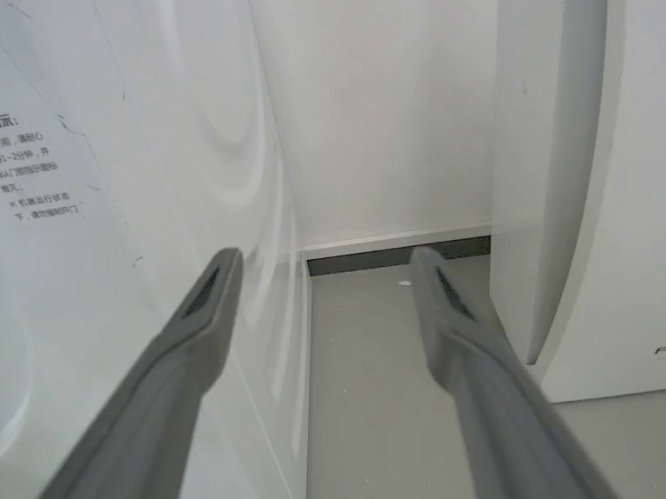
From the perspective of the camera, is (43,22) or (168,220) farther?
(168,220)

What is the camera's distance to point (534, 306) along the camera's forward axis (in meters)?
0.51

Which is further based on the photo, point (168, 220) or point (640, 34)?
point (640, 34)

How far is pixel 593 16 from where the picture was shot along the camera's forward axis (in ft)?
1.05

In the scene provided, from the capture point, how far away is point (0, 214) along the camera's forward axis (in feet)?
0.60

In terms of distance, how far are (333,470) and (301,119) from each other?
19.86 inches

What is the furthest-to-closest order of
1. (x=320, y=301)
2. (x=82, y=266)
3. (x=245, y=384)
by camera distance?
(x=320, y=301)
(x=245, y=384)
(x=82, y=266)

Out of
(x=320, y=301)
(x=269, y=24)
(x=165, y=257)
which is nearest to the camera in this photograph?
(x=165, y=257)

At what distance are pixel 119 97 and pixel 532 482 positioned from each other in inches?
8.47

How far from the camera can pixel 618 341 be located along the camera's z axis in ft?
1.56

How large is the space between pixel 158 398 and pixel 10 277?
7.33 inches

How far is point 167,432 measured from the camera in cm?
6.7

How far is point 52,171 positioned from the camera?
17.2cm

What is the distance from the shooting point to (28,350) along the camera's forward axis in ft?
0.76

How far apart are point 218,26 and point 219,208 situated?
19.8 centimetres

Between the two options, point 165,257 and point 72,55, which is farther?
point 165,257

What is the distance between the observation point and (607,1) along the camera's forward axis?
29.9cm

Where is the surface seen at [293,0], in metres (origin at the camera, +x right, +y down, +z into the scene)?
(-0.055, -0.348, 0.581)

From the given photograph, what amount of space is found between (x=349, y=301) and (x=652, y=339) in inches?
17.31

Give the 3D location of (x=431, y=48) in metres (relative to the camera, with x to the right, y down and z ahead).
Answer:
(0.144, -0.296, 0.619)

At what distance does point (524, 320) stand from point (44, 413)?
0.51m

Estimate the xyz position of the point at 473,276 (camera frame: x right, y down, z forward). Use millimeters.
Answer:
(251, 48, 773)

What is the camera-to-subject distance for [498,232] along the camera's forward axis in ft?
1.94
